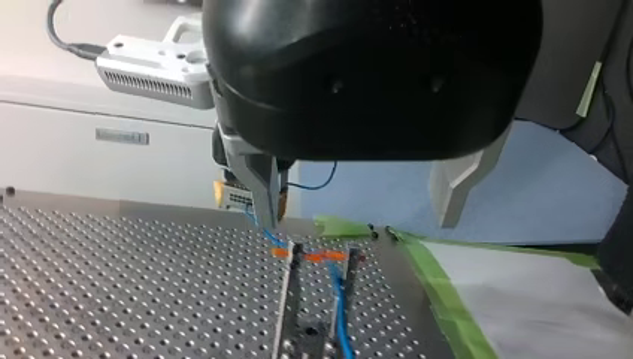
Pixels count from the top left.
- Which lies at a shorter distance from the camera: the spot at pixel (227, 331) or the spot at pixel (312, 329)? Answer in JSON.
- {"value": "spot at pixel (312, 329)"}
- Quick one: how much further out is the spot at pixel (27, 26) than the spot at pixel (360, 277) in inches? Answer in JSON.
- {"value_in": 24.8}
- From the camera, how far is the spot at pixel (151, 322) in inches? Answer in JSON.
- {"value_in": 15.5}
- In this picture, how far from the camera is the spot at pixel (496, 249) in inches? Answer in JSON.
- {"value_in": 27.9}
